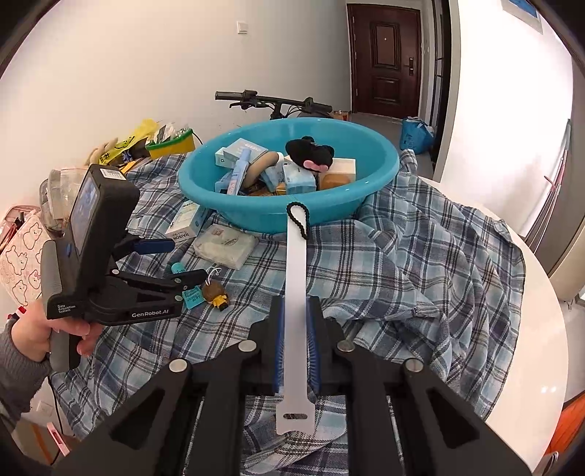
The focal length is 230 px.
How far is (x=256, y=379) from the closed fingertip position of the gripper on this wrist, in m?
0.067

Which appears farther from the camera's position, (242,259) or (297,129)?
(297,129)

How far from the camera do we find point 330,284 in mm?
252

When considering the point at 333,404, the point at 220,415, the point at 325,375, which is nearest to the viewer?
the point at 220,415

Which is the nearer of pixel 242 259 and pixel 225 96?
pixel 242 259

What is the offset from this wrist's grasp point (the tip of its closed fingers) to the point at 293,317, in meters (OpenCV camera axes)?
(0.000, 0.002, -0.014)

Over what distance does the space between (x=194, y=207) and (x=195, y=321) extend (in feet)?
0.642

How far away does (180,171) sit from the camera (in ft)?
1.002

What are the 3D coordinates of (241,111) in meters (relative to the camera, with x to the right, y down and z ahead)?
(-0.309, -0.826, 1.201)

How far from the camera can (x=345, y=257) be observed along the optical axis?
0.264m

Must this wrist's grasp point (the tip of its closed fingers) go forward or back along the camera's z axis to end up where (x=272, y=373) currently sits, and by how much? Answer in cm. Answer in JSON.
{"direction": "back", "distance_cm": 6.4}

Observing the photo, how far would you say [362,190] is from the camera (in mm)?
223

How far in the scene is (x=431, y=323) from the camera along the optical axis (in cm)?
17.7

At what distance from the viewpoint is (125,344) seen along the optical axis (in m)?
0.206

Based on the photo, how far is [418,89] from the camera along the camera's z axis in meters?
2.630

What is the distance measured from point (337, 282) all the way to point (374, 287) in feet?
0.141

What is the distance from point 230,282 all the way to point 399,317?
0.652 ft

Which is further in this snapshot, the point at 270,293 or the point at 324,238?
the point at 324,238

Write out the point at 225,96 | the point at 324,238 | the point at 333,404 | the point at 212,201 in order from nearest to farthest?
the point at 333,404
the point at 212,201
the point at 324,238
the point at 225,96

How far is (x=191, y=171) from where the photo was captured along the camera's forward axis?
315 mm

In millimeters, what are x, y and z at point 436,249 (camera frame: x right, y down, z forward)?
(196, 7, 261)

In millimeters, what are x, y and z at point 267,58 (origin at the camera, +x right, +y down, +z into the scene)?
(-173, -1324, 1182)

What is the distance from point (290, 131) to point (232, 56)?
1025 millimetres

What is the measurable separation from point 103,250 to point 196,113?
1.089m

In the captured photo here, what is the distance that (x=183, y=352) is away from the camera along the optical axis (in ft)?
0.681

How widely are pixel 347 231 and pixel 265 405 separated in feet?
0.685

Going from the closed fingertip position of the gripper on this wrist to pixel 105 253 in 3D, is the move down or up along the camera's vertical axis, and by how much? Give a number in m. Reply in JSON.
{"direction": "up", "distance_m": 0.031}
